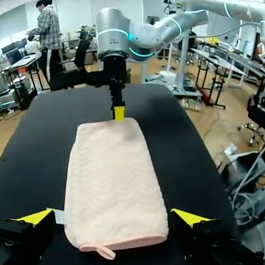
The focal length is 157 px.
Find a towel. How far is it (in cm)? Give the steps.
Location: (111, 184)
Opposite edges: (65, 200), (156, 176)
Apparent size = √((156 - 65)² + (200 - 176)²) = 94 px
True size ≈ 20.3 cm
Distance from the camera = focal length · true size / apparent size = 157 · 20.3 / 94 = 33.9 cm
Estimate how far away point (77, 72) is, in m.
1.71
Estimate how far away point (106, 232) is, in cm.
24.4
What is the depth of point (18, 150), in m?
0.45
